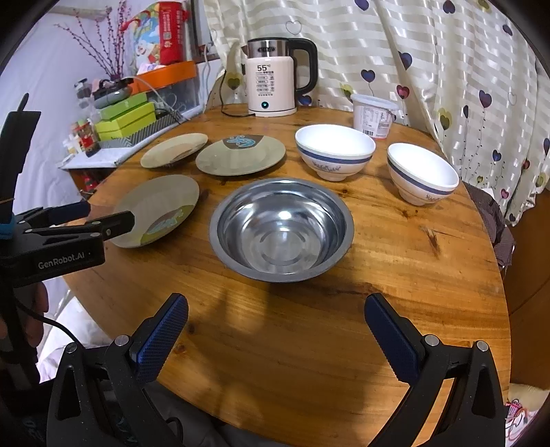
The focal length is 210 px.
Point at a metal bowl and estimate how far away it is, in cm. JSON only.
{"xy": [277, 230], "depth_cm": 22.9}
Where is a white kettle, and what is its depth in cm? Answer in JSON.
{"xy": [272, 90], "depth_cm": 47.0}
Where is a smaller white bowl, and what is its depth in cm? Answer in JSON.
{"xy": [333, 154], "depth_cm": 22.9}
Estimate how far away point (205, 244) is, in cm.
22.3
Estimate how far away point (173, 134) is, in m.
0.498
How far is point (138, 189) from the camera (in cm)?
29.1
